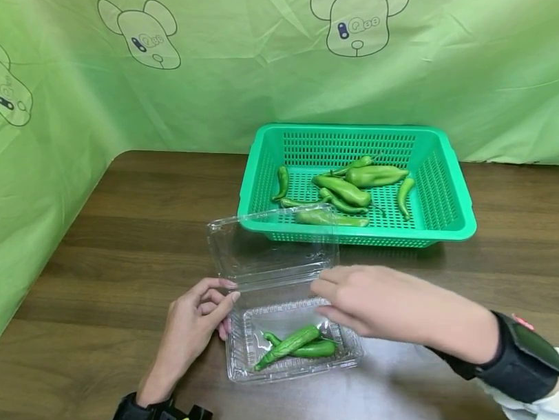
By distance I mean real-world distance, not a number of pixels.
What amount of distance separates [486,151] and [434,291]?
0.490m

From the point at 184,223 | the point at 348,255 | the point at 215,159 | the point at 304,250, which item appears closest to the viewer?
the point at 304,250

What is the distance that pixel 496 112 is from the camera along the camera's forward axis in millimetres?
533

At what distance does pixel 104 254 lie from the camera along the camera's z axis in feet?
1.895

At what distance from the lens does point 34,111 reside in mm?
501

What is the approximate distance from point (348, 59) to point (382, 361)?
0.486m

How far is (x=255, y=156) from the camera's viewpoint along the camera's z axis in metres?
0.560

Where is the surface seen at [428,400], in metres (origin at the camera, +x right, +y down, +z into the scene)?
(0.190, 0.271, 0.405)

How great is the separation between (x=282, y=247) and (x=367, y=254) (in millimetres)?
159

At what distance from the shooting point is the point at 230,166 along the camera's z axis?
709mm

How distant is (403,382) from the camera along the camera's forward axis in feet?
1.380

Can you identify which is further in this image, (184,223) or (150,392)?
(184,223)

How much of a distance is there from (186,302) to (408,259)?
1.163ft

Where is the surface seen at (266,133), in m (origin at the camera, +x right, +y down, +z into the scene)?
(-0.024, -0.158, 0.592)

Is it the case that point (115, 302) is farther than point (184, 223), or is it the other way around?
point (184, 223)

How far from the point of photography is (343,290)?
0.294m

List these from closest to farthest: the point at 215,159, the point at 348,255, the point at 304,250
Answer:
the point at 304,250 → the point at 348,255 → the point at 215,159

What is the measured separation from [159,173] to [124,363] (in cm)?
40.6

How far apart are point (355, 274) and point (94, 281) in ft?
1.485

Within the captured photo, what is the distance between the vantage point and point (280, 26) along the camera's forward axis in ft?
1.426

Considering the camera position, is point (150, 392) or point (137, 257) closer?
point (150, 392)

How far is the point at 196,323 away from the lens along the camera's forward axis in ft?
1.320

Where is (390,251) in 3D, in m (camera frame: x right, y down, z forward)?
(0.189, 0.078, 0.538)
